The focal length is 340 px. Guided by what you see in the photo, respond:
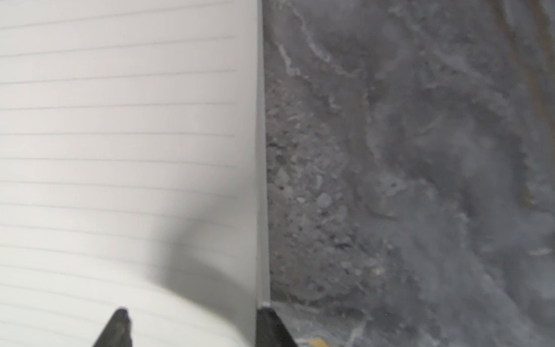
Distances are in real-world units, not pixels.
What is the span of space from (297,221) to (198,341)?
0.055 meters

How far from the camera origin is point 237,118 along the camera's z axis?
0.313ft

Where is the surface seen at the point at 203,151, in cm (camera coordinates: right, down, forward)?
(-2.2, -0.6, 9.8)

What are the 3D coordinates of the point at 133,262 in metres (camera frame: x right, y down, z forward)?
(-0.049, 0.028, 0.110)

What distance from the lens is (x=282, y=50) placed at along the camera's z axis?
0.298ft

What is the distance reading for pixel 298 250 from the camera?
10.8 cm

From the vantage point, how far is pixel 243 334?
4.66 inches

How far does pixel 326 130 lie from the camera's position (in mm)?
97

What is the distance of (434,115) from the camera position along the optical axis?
0.096 metres

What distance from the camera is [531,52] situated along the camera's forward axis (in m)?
0.093

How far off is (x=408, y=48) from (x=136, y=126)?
0.246ft

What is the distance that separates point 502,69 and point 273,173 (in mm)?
59

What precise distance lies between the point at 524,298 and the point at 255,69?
9.0 cm

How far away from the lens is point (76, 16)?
0.083 meters

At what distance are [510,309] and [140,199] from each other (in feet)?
0.346

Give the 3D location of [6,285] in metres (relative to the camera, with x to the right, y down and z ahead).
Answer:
(-0.103, 0.041, 0.114)

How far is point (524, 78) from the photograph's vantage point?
9.4 cm

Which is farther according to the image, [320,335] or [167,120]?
[320,335]
